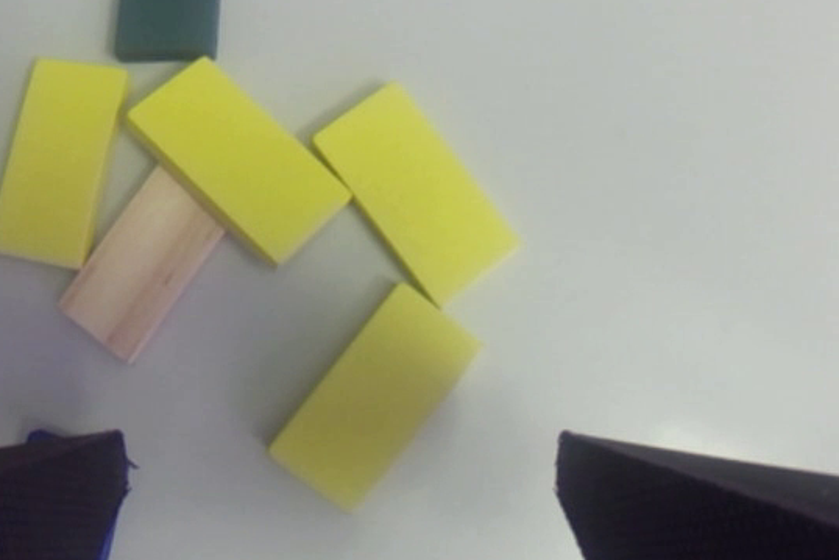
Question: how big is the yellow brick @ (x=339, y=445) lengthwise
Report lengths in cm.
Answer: Approximately 4.2 centimetres

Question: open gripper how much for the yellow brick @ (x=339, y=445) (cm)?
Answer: Approximately 2.1 centimetres

